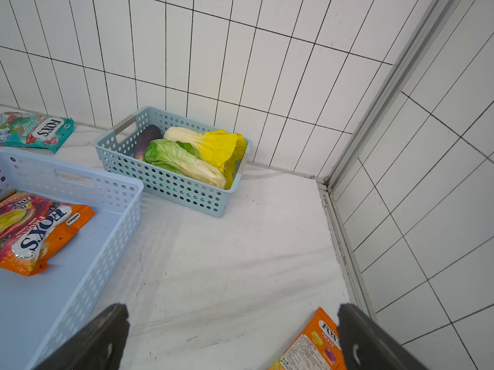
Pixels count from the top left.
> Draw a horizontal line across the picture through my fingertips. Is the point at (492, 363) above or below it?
In the picture, the point at (492, 363) is below the fingertips.
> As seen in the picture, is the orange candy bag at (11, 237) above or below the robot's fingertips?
In the picture, the orange candy bag at (11, 237) is above the robot's fingertips.
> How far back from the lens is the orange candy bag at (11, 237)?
12.4 in.
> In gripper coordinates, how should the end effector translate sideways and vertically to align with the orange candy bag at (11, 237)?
You'd move 12.7 in left and 4.3 in down.
